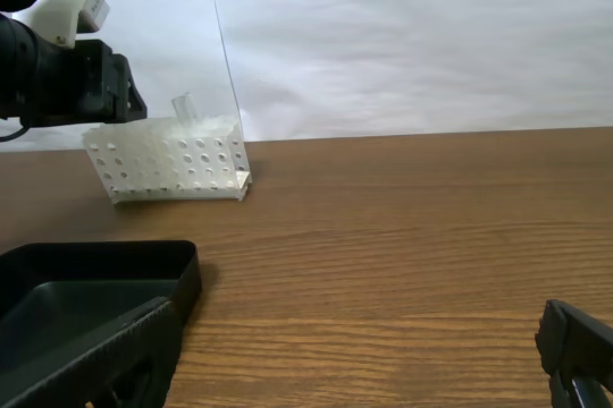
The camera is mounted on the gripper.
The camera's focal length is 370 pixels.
Fingertips to the rack at [167, 162], what's the distance?
A) 19.9 centimetres
B) 9.0 centimetres
C) 43.6 centimetres
C)
Along the gripper's pointing direction, how far is the fingertip plane from the tray at [75, 288]?
A) 19.6 centimetres
B) 106.6 centimetres
C) 60.6 centimetres
D) 34.4 centimetres
A)
Do I correct left or right to get aligned with the tray at [75, 288]?
A) left
B) right
A)
